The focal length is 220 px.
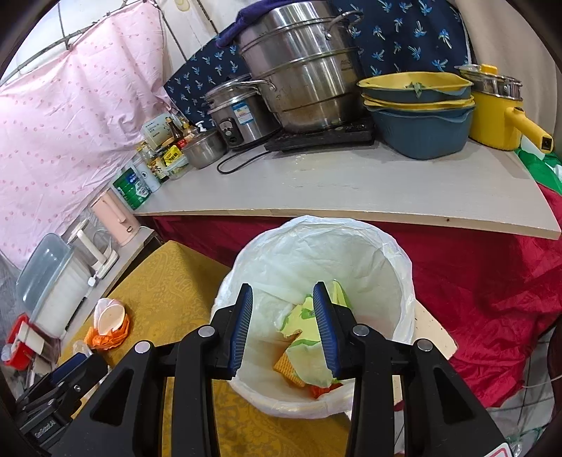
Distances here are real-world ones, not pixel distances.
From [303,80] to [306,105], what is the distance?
0.200 ft

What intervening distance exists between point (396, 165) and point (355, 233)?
0.169 m

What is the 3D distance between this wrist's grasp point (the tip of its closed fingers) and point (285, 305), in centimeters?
26.3

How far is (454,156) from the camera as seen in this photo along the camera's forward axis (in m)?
0.292

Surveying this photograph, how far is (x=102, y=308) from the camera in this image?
1.165 feet

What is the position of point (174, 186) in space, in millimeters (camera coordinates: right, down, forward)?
(-448, -205, 806)

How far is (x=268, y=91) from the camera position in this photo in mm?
417

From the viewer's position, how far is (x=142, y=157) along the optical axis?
85.9 cm

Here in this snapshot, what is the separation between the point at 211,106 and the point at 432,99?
685mm

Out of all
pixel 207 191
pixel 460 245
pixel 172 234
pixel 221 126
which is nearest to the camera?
pixel 460 245

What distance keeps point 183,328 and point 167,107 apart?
1.298m

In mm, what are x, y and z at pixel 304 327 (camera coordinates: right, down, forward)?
(31, 133, 297)

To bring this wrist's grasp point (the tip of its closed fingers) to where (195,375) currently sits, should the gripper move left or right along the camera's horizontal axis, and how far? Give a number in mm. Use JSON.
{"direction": "left", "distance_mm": 29}

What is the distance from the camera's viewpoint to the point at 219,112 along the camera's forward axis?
64.0cm

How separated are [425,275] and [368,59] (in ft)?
2.371

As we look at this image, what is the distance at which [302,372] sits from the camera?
0.264 metres

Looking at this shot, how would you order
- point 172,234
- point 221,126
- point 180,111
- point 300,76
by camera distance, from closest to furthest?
point 300,76, point 221,126, point 172,234, point 180,111

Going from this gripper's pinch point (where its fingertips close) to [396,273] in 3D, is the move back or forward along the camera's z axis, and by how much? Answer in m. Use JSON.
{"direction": "forward", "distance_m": 0.086}

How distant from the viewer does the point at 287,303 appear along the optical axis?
1.249ft

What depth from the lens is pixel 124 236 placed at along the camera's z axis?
30.03 inches

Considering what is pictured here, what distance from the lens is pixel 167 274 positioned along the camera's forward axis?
1.365 feet

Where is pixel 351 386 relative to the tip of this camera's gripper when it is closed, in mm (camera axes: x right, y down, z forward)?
(60, 96, 23)

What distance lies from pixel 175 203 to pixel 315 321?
56.1 cm

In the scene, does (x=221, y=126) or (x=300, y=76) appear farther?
(x=221, y=126)

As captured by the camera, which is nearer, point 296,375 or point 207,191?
point 296,375

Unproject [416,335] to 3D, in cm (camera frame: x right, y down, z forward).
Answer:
(27.6, 20.4, 35.4)
